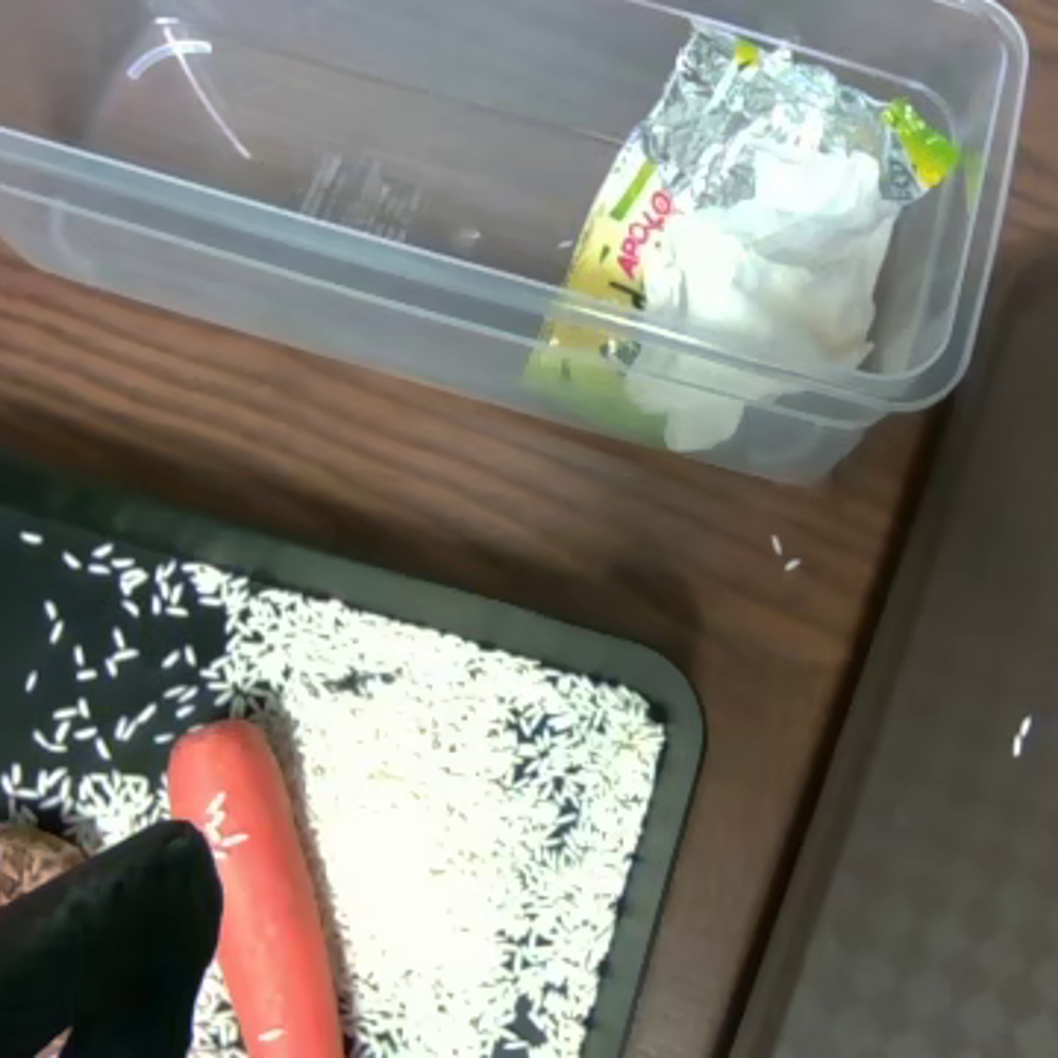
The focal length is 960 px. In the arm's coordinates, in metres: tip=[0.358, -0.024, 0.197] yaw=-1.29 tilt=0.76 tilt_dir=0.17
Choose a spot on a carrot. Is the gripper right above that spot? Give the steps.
Carrot: at (230, 797)
Where the gripper would land: (595, 840)
Offset right in the picture ≈ -0.099 m
Offset up in the picture ≈ 0.010 m
Picture right, in the arm's axes = (cos(yaw), sin(yaw)) = (cos(-1.29), sin(-1.29)) = (0.277, -0.961)
Picture up, in the arm's axes = (-sin(yaw), cos(yaw)) = (0.961, 0.277)
Move = offset right × picture right + offset up × picture up = -0.099 × (0.277, -0.961) + 0.010 × (0.961, 0.277) = (-0.018, 0.098) m
Goal = tip + move = (0.358, -0.024) + (-0.018, 0.098) = (0.340, 0.074) m
Length of the move = √((-0.018)² + 0.098²) = 0.100 m
Lined up (within 0.02 m)? 0.100 ≥ 0.02, so no
